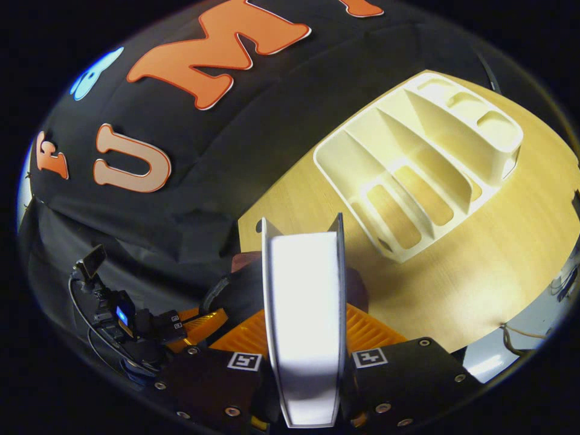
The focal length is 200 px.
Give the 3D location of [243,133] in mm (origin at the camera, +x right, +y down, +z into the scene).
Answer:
(-133, -264, 486)

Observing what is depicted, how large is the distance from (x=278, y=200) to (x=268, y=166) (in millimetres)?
141

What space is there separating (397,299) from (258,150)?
1.888 ft

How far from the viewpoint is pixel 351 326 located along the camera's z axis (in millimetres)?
93

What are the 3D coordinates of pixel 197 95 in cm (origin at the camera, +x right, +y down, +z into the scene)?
(-22.1, -32.6, 33.2)

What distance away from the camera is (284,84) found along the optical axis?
14.94 inches

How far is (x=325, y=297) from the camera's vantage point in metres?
0.083

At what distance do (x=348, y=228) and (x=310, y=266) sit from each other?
0.372 m

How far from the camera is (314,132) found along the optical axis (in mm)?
566

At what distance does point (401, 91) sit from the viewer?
0.786ft

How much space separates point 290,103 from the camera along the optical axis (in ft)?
1.445

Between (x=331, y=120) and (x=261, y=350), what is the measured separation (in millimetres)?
648

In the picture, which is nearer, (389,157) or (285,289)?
(285,289)

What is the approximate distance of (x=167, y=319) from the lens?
8.34 inches

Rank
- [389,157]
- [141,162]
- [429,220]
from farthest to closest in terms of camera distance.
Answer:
[141,162] > [389,157] > [429,220]

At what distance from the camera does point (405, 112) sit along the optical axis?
0.908ft

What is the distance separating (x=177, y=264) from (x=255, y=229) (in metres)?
0.374

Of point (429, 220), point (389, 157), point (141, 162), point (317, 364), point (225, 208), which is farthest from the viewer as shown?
point (225, 208)

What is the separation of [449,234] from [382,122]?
0.275 m

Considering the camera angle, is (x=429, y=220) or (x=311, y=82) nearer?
(x=429, y=220)

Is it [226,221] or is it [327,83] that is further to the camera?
[226,221]

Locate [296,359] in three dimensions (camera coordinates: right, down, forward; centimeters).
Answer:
(0.2, 8.1, 7.3)

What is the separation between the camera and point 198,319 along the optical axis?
0.227m
